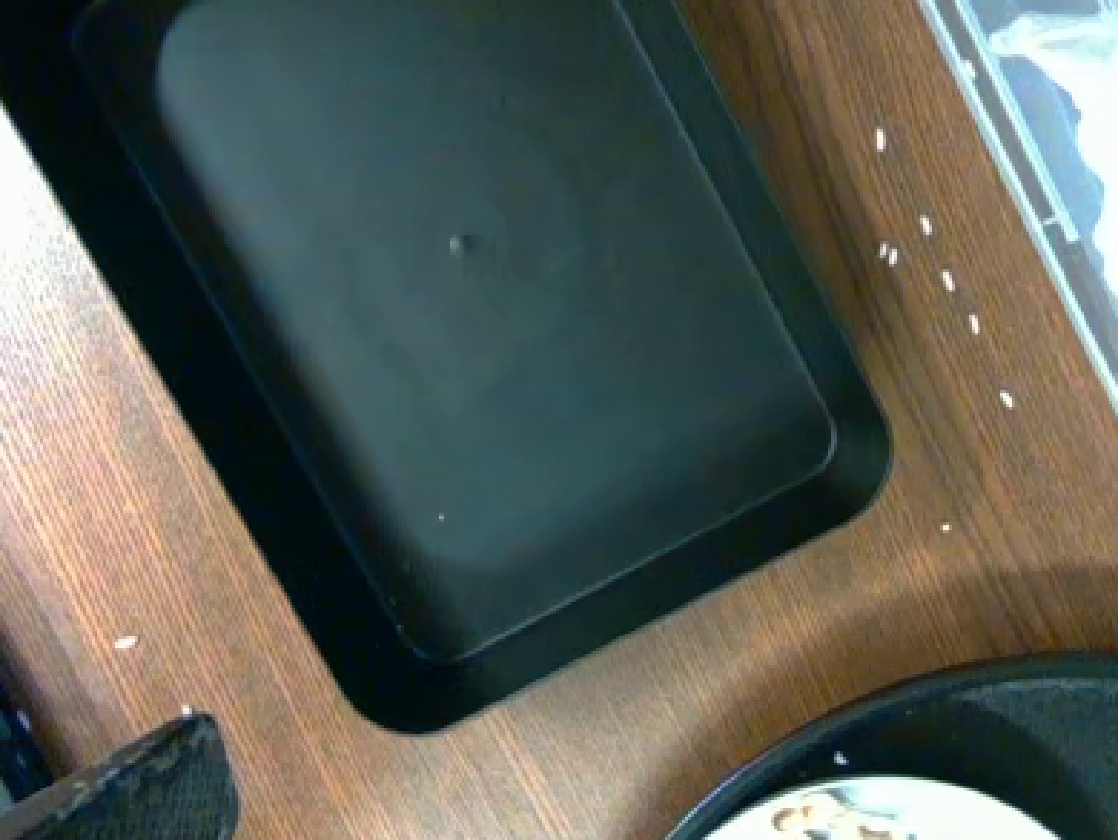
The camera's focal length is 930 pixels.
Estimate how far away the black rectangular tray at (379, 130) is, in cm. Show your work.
Actual size ≈ 19.6 cm
Edges: (152, 357), (706, 73)
Size in the image = √((706 - 152)² + (357 - 73)²) = 623 px
Depth = focal length · actual size / size in the image = 930 · 19.6 / 623 = 29.3 cm
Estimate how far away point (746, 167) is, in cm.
29.9
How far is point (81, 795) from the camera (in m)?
0.074
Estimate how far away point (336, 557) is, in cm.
31.4
